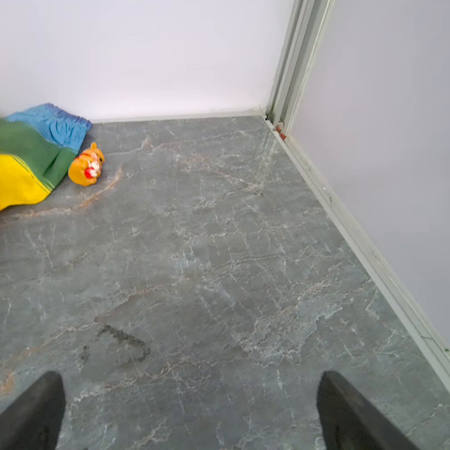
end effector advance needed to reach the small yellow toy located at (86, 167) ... 24cm
